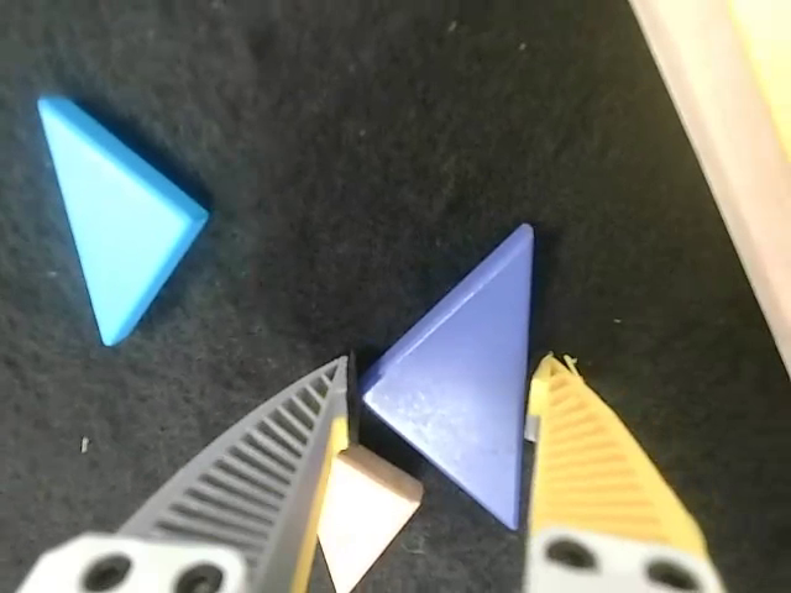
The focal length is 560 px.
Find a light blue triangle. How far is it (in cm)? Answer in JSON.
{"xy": [125, 222], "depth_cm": 10.1}
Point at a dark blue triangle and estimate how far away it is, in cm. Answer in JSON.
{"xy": [464, 384], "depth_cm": 10.6}
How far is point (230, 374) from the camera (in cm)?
12.0
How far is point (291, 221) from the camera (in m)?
0.108
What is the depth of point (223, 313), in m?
0.115
